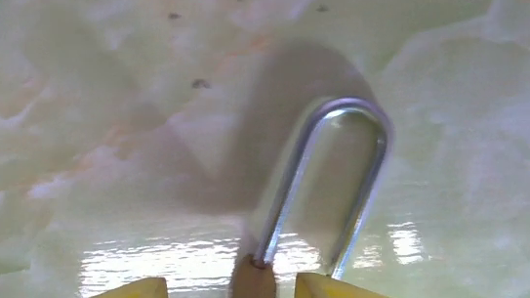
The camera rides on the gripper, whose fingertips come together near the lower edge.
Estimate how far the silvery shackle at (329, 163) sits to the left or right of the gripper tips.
0.027 m to the right
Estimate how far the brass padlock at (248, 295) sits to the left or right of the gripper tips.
0.005 m to the right
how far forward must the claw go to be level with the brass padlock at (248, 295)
0.007 m
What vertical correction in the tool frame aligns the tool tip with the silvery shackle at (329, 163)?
0.023 m up
